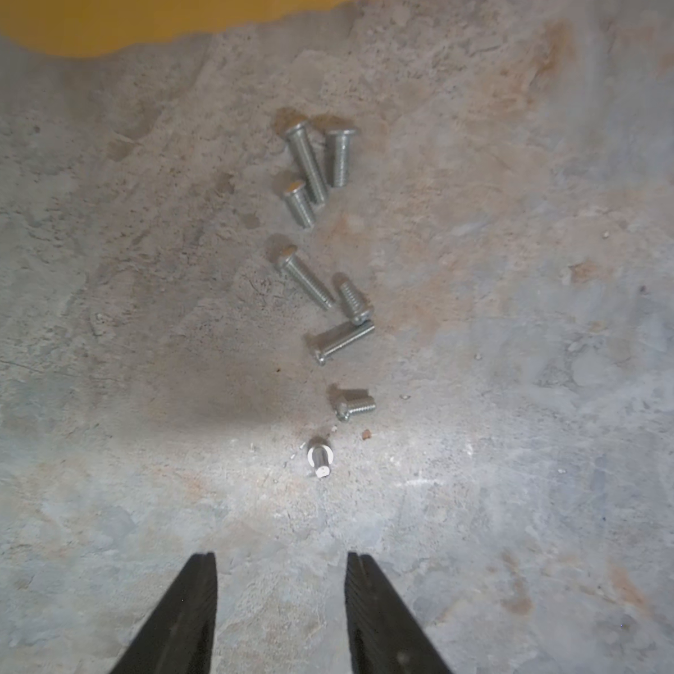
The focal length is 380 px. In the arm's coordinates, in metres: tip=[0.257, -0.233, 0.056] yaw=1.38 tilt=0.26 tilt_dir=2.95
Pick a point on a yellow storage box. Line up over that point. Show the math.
Yellow storage box: pixel (108, 23)
Where the gripper would land: (287, 470)
Gap right in the image ≈ -0.051 m
Gap up in the image ≈ 0.131 m
Image right, in the arm's axes = (cos(yaw), sin(yaw)) = (cos(1.38), sin(1.38)) = (0.190, 0.982)
Image up, in the arm's axes = (-sin(yaw), cos(yaw)) = (-0.982, 0.190)
Move = gap right × image right + gap up × image up = -0.051 × (0.190, 0.982) + 0.131 × (-0.982, 0.190) = (-0.138, -0.025) m
Goal = tip + move = (0.257, -0.233) + (-0.138, -0.025) = (0.119, -0.258) m
Distance to move = √((-0.138)² + (-0.025)²) = 0.140 m
Lined up already (within 0.02 m)? 0.140 ≥ 0.02, so no
